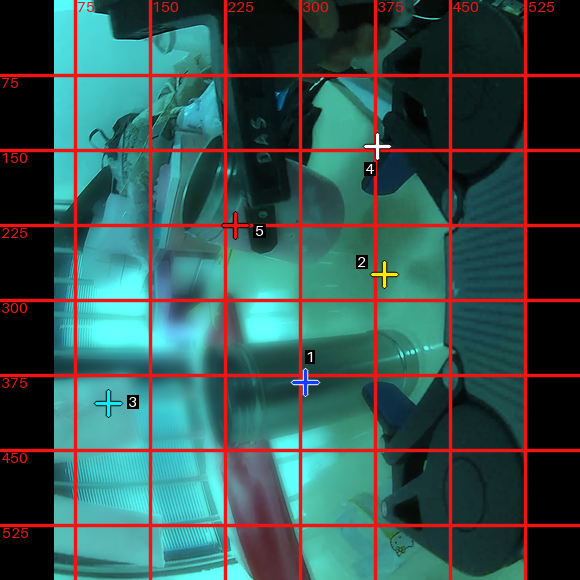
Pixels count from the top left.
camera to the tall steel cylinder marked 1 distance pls 16.7 cm
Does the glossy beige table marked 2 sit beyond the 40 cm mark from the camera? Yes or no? no
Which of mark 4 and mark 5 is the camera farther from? mark 4
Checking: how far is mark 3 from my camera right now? 59.7 cm
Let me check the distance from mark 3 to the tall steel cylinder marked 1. 67.0 cm
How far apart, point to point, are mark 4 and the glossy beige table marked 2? 12.5 cm
